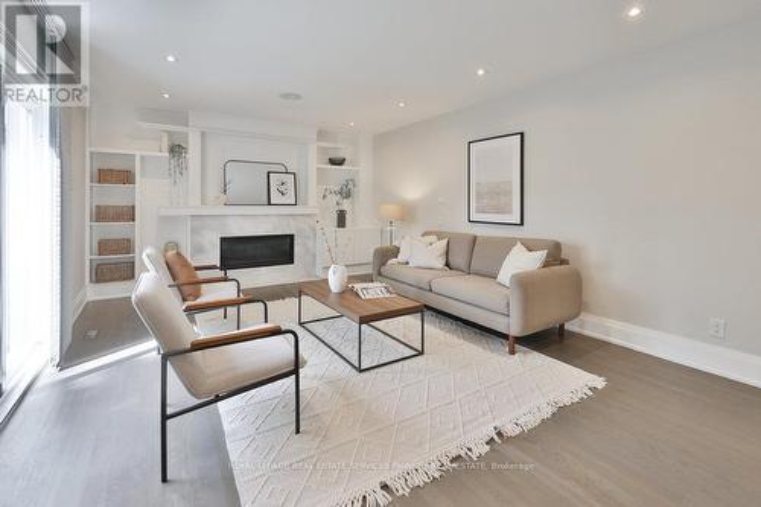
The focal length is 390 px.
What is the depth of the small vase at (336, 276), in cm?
348.8
